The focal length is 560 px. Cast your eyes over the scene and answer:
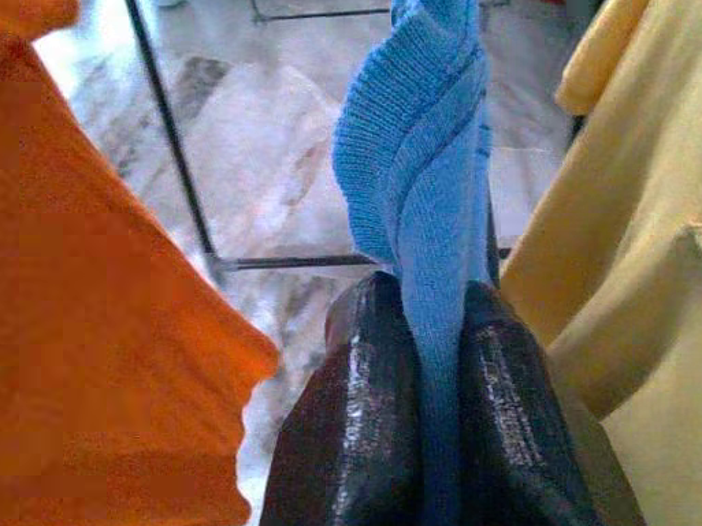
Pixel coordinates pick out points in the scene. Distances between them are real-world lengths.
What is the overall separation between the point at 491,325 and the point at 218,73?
121.0 cm

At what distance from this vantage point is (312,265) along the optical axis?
941 mm

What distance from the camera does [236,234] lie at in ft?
3.238

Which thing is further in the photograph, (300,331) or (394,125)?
(300,331)

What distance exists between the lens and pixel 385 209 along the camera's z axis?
0.076 metres

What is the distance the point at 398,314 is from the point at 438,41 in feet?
0.117

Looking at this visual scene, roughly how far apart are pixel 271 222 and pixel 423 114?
3.056 ft

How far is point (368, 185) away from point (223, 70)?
119.3 centimetres

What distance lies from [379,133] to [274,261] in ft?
2.891

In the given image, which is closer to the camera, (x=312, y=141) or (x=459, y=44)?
(x=459, y=44)

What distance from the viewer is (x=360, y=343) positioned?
2.64 inches

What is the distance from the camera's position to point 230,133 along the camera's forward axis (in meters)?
1.092

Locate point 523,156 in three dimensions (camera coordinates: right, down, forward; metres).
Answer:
(0.314, -0.195, 1.004)

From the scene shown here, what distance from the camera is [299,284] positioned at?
3.059ft

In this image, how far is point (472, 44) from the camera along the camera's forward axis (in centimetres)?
7.3

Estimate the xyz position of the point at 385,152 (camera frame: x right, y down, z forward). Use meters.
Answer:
(0.005, -0.015, 0.075)

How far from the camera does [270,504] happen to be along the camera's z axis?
0.195 ft

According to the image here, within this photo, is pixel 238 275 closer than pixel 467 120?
No

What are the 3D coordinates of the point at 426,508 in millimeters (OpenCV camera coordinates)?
(9, 29, 64)

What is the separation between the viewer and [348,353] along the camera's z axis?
2.63 inches
